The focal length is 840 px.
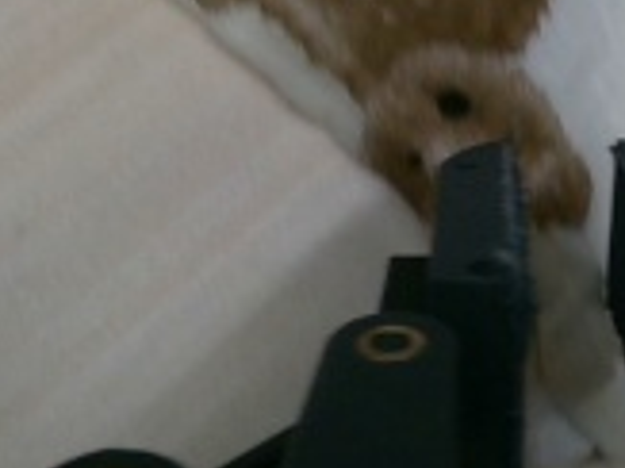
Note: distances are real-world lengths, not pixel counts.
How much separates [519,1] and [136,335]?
7.9 cm

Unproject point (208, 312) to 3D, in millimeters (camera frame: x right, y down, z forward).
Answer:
(-14, 11, 130)

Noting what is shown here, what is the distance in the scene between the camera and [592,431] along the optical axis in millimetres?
112

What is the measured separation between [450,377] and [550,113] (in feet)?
0.242

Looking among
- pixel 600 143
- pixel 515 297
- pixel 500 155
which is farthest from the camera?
pixel 600 143

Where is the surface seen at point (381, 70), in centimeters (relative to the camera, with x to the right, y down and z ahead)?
(1.1, -2.6, 13.3)

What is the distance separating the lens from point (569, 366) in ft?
0.330

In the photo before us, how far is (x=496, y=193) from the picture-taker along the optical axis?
8.8 cm

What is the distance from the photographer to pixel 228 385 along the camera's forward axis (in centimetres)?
12.7

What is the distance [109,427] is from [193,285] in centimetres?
2.2

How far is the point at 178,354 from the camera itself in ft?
0.423

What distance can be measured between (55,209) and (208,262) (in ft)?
0.083

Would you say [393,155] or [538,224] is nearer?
[538,224]

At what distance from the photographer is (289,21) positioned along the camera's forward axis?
139mm

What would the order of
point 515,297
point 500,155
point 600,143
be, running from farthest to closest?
point 600,143 → point 500,155 → point 515,297

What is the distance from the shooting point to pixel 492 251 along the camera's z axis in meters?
0.078

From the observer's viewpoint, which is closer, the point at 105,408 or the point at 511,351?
the point at 511,351

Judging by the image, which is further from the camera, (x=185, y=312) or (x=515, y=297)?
(x=185, y=312)

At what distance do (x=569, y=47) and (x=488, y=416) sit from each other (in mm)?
76

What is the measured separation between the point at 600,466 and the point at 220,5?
0.310ft

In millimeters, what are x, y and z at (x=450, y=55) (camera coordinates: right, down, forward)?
(22, -29, 131)

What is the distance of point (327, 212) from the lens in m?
0.131

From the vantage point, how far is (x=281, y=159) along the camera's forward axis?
134 mm
